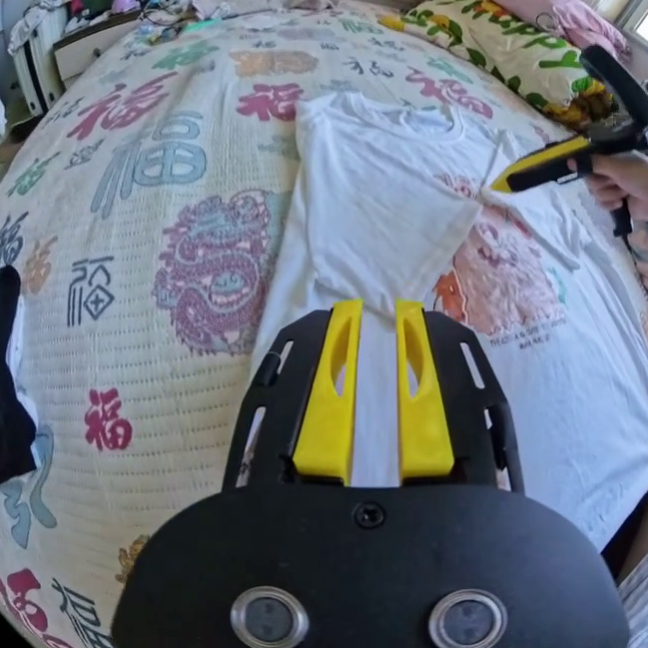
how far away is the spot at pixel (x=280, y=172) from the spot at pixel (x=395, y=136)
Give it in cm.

Approximately 18.6 cm.

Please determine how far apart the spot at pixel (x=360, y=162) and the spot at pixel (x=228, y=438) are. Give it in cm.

The distance is about 32.6 cm.

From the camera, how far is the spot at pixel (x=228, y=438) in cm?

The camera is 19.9 cm from the spot at pixel (x=228, y=438).

